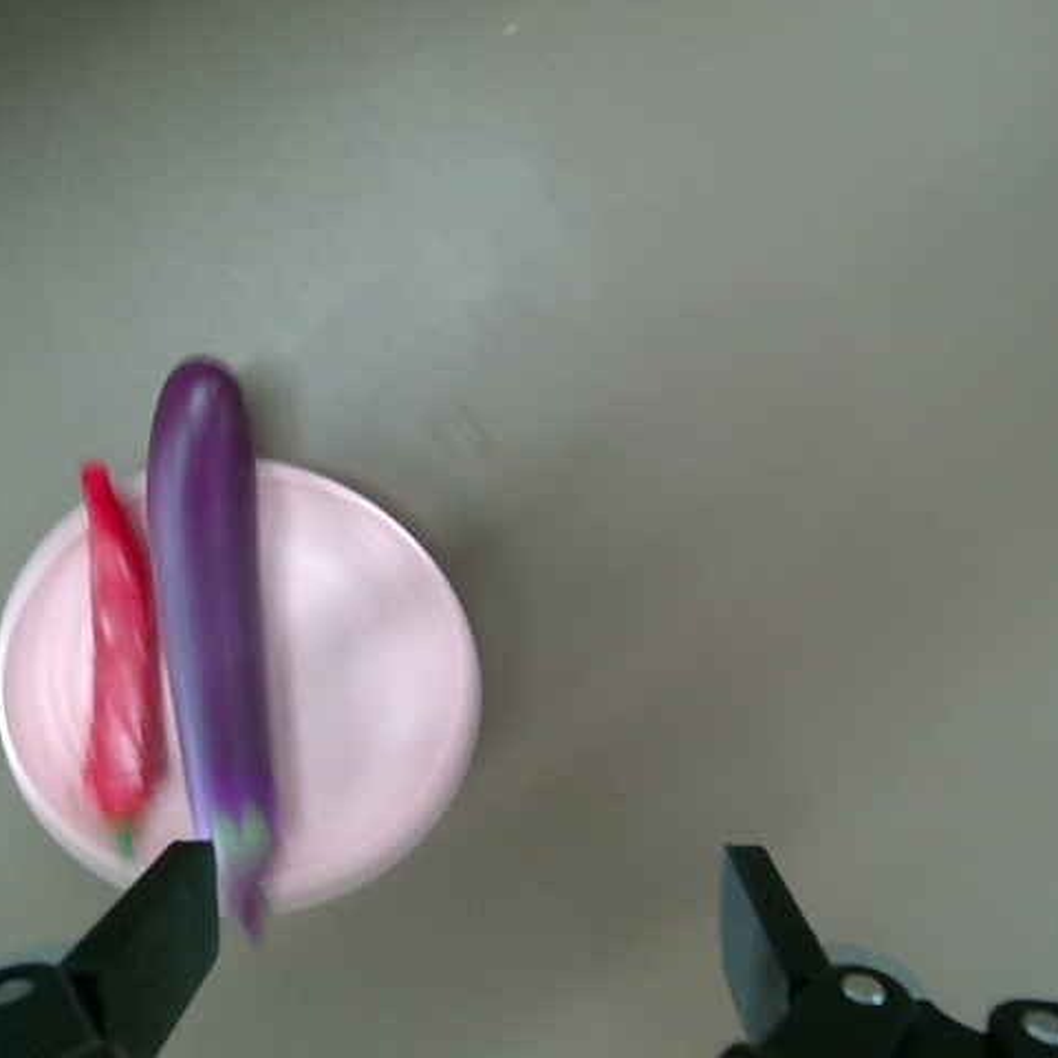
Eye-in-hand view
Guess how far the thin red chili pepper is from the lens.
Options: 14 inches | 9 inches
14 inches
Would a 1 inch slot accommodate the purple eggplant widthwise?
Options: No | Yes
No
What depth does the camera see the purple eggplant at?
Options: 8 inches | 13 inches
13 inches
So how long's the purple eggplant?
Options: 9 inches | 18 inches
9 inches
